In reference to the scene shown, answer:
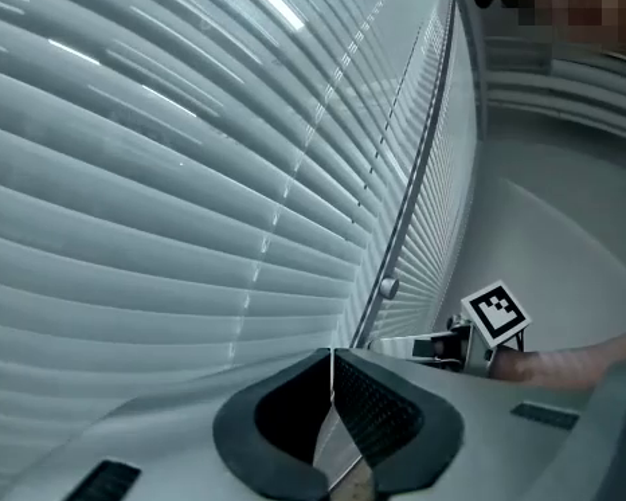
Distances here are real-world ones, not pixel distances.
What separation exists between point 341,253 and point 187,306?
16.1 centimetres

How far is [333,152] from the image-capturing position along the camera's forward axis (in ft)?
0.582

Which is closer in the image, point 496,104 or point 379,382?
point 379,382

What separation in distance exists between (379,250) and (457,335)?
140 millimetres

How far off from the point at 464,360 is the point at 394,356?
80 mm

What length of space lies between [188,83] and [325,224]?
154 millimetres

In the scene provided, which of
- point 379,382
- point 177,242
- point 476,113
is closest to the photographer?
point 379,382

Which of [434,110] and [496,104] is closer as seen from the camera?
[434,110]

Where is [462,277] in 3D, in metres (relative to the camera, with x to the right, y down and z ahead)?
(1.057, 0.193, 1.211)

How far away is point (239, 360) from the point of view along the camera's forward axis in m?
0.158

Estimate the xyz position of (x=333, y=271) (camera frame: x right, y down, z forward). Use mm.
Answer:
(23, 24, 225)

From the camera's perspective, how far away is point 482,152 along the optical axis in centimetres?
123.7

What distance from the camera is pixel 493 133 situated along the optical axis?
120.6cm

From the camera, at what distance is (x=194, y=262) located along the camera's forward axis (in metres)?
0.117

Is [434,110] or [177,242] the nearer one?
[177,242]

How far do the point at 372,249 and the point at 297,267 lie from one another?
120mm

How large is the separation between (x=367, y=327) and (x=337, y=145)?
8.99 inches

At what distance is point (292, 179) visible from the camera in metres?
0.155

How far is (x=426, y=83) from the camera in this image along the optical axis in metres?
0.248

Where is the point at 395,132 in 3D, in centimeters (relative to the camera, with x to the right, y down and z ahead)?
(10.7, -15.9, 23.3)

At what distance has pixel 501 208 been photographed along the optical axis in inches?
44.63

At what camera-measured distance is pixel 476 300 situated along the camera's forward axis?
188 millimetres

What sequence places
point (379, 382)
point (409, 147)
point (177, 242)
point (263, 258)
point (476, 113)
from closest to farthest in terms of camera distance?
point (379, 382)
point (177, 242)
point (263, 258)
point (409, 147)
point (476, 113)
